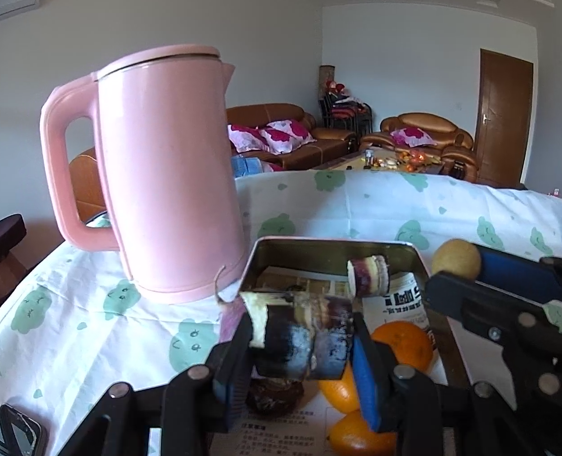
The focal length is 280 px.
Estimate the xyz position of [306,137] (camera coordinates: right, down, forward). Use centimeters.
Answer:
(27.9, -104.0, 301.9)

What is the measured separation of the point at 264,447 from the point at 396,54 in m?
4.64

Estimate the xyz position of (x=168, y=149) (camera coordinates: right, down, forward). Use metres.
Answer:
(-0.091, -0.064, 0.201)

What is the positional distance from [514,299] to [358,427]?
9.7 cm

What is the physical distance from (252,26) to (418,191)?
3478 mm

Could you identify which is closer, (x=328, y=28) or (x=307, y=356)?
(x=307, y=356)

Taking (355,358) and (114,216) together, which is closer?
(355,358)

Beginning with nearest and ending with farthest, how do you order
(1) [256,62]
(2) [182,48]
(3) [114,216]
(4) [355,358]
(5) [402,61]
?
1. (4) [355,358]
2. (2) [182,48]
3. (3) [114,216]
4. (1) [256,62]
5. (5) [402,61]

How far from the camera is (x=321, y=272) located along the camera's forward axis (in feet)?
0.86

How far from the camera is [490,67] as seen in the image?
259.2cm

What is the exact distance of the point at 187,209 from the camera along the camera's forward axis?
228mm

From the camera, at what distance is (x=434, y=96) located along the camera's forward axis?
129.38 inches

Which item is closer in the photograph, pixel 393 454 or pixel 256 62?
pixel 393 454

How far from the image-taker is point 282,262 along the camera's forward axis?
0.861ft

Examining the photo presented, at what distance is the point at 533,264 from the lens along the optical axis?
8.1cm

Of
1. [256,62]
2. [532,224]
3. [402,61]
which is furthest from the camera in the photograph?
[402,61]

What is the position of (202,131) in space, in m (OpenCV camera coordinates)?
(-0.067, -0.082, 0.217)

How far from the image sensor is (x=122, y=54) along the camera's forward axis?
1.71 metres

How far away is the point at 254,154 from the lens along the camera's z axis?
212.6 cm

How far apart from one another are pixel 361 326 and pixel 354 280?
0.13 metres

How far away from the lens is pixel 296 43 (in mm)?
3429

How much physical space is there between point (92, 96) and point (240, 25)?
337.6 cm

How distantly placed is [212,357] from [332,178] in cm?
33.2
